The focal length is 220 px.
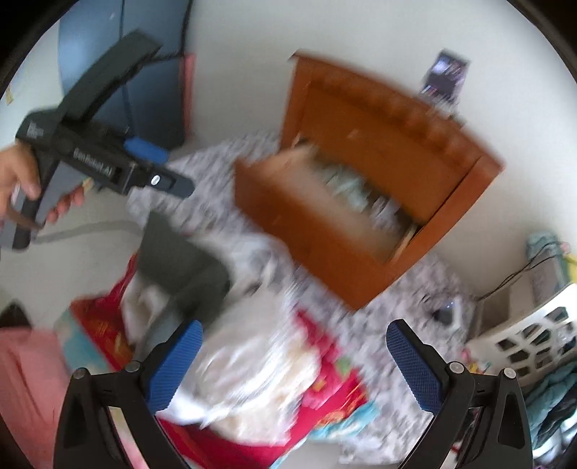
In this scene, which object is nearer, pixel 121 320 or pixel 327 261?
pixel 121 320

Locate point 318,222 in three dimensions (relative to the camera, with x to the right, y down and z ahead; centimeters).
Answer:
(4.2, -5.2, 36.1)

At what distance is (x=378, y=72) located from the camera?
1.744 ft

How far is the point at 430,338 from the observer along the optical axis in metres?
0.559

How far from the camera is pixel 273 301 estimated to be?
23.1 centimetres

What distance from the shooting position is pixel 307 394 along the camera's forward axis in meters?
0.267

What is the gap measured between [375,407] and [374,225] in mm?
436

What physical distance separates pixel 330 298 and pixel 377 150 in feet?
1.277

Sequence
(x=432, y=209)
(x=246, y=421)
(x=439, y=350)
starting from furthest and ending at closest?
(x=439, y=350)
(x=432, y=209)
(x=246, y=421)

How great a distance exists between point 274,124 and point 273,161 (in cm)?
67.9

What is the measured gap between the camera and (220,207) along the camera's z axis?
0.686m

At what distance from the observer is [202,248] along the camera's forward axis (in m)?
0.246

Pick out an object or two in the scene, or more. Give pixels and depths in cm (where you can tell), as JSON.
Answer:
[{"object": "phone", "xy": [445, 78]}, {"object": "white laundry basket", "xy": [534, 339]}, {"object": "white garments", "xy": [252, 375], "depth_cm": 16.7}, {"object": "green underwear", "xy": [346, 188], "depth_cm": 53.0}]

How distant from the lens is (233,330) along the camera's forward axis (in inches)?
7.24

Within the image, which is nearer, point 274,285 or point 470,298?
point 274,285

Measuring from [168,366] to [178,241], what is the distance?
193mm

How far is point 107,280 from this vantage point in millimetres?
863

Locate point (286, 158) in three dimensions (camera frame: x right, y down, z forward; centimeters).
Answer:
(-1.5, -24.3, 52.9)
